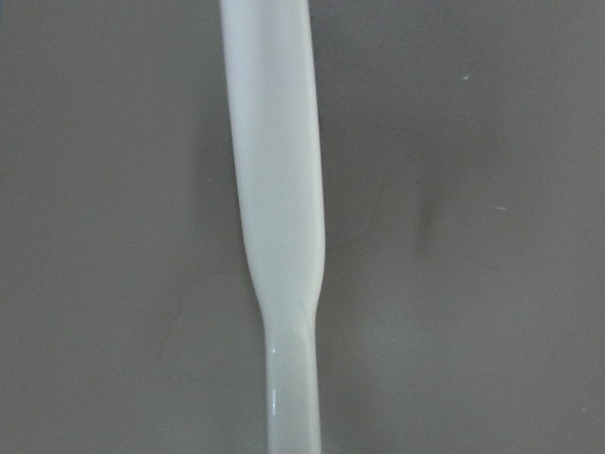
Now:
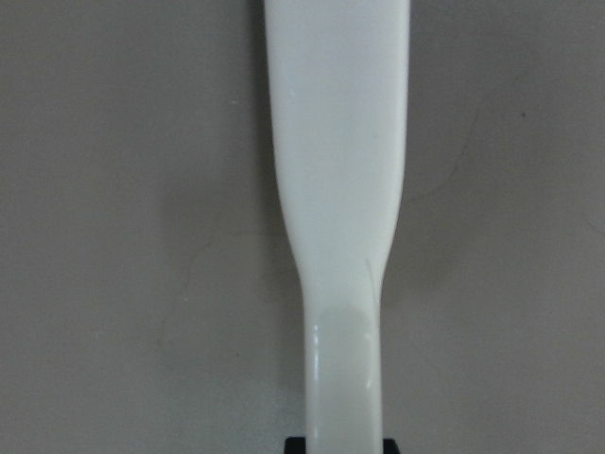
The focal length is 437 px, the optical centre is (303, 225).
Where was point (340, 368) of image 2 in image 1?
[278, 367]
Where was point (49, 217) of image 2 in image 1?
[81, 264]
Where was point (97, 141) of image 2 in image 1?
[115, 210]
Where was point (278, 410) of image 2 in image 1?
[251, 410]
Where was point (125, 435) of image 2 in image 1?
[135, 432]
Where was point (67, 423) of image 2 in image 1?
[91, 422]
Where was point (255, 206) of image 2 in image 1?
[227, 253]
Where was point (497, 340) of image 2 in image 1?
[416, 352]
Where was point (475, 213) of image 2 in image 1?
[389, 254]
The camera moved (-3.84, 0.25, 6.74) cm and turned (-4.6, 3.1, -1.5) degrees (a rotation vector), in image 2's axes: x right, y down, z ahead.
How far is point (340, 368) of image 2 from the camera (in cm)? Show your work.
In image 1: (278, 367)
Lens distortion: small
With the camera's turn undone = (278, 367) rotated by (4.6, -3.1, 1.5) degrees = (252, 329)
Parallax in x = 252 − 340 = -88 px
Pixels from centre = 252 − 303 = -51 px
Depth = (focal length × move right − pixels from centre × move ahead) ÷ parallax = (437 × (-3.84) − (-51) × 6.74) ÷ (-88) = (-1678.08 − (-343.74)) ÷ (-88) = -1334.34 ÷ (-88) = 15.2 cm
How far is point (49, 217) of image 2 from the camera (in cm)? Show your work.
In image 1: (81, 264)
Lens distortion: small
With the camera's turn undone = (81, 264) rotated by (4.6, -3.1, 1.5) degrees = (51, 223)
Parallax in y = 223 − 217 = 6 px, too small to triangulate
Depth by eye ≈ 19.3 cm
